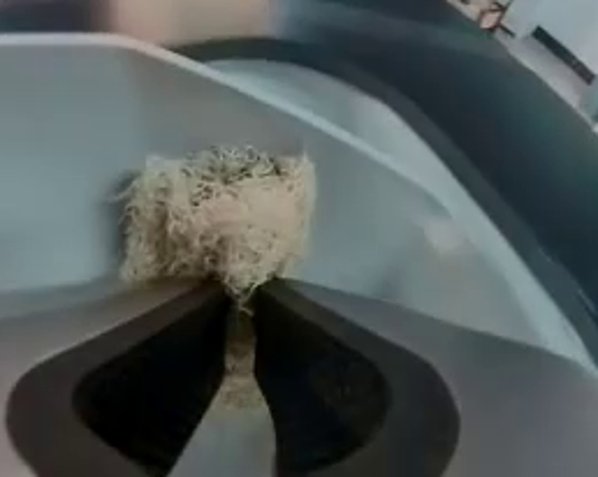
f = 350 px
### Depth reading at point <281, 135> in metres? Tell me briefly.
It's 0.111 meters away.

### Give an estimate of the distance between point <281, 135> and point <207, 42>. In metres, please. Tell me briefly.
They're about 0.047 meters apart.

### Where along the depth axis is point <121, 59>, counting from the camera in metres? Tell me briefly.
About 0.085 meters.

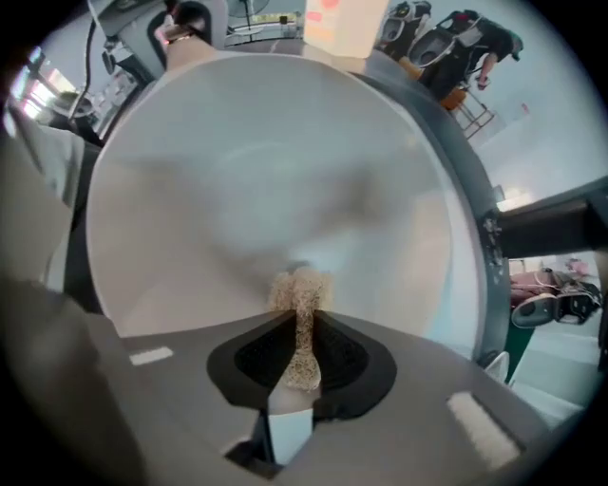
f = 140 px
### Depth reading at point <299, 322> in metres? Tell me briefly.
It's 0.100 meters away.

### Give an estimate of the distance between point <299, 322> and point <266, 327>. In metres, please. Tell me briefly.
They're about 0.032 meters apart.

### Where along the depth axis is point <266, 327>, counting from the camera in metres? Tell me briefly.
About 0.076 meters.

